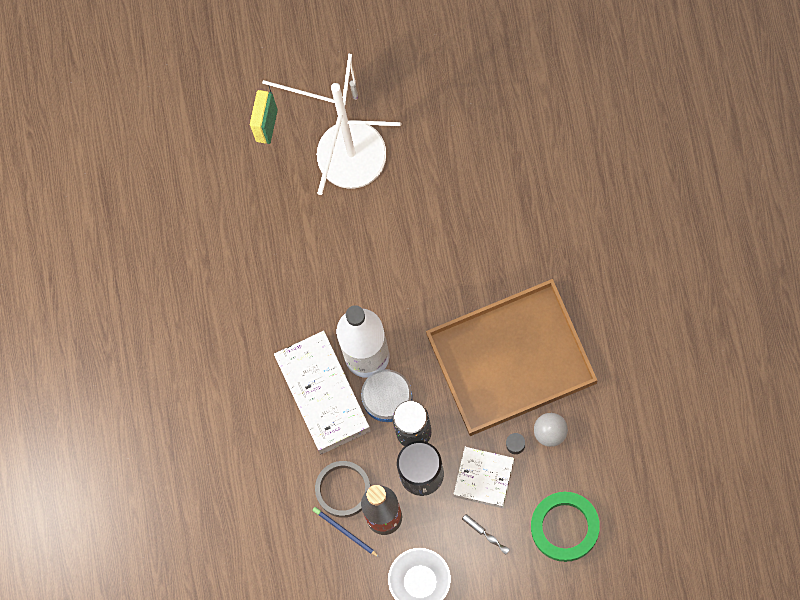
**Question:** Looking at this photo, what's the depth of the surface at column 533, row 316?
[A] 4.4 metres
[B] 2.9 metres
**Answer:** [A]

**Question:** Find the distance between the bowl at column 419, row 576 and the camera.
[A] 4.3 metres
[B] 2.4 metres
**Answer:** [A]

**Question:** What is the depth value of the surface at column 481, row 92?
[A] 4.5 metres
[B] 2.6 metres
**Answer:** [A]

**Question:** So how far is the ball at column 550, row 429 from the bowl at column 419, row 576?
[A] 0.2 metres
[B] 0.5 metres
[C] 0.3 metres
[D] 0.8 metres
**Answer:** [C]

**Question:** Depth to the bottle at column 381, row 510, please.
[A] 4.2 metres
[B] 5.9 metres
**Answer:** [A]

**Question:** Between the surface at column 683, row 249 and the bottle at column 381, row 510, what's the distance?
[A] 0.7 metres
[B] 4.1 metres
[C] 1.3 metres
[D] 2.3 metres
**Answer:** [A]

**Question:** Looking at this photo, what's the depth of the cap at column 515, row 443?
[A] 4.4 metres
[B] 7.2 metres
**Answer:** [A]

